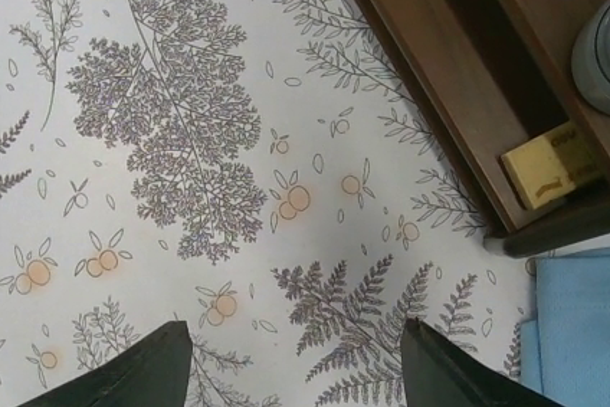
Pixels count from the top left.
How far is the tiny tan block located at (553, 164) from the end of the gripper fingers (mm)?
Close to 107 mm.
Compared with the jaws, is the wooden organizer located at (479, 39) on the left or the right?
The answer is right.
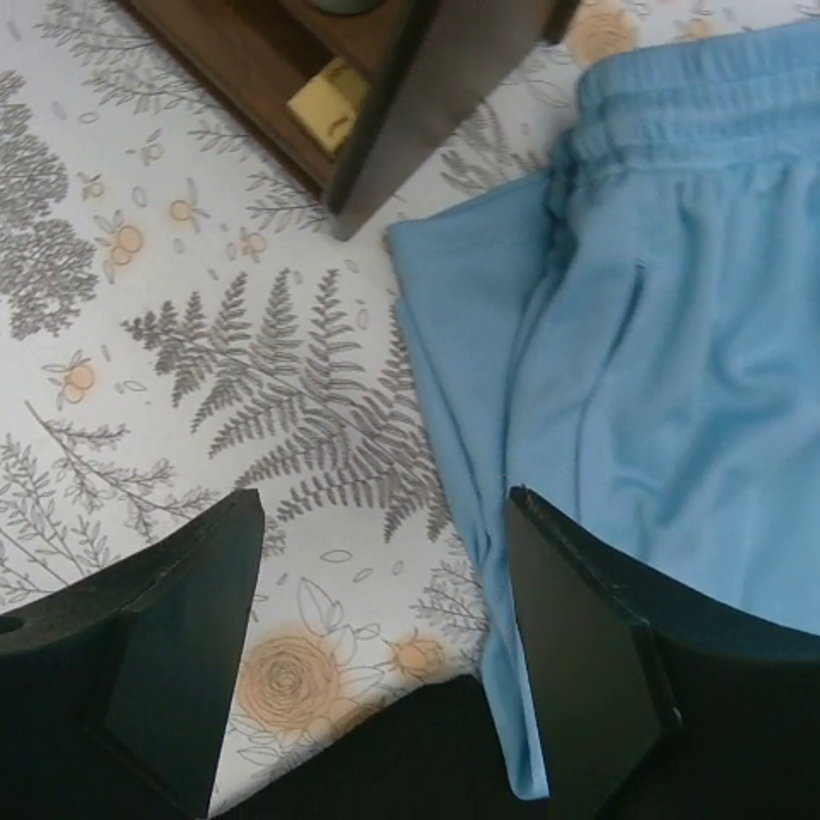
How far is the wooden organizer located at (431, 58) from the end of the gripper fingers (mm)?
Close to 121 mm.
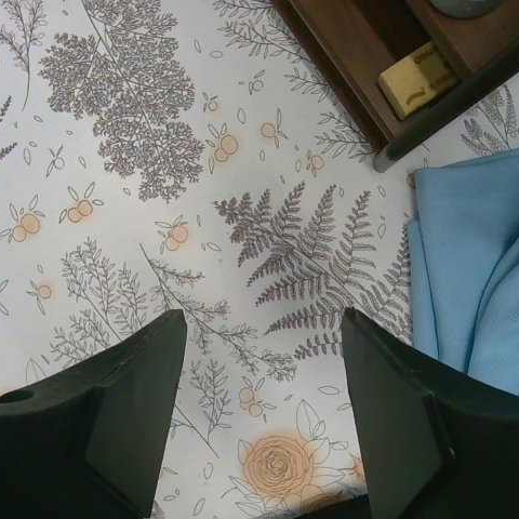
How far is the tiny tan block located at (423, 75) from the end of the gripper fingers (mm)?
Close to 126 mm.
